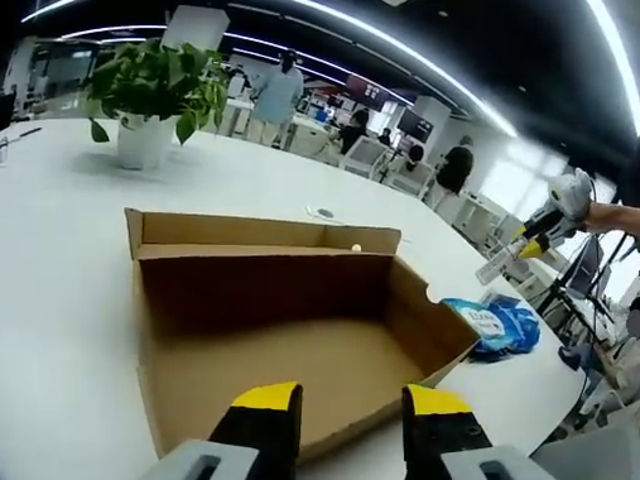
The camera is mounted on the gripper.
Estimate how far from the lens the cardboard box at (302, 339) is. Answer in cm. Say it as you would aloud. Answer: twenty-seven centimetres
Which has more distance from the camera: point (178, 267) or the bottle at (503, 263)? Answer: the bottle at (503, 263)
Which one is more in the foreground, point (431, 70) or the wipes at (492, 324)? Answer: the wipes at (492, 324)
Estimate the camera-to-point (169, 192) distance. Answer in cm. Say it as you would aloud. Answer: forty-five centimetres
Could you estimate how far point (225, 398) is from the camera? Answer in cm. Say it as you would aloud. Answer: eighteen centimetres
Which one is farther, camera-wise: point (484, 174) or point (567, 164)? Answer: point (484, 174)
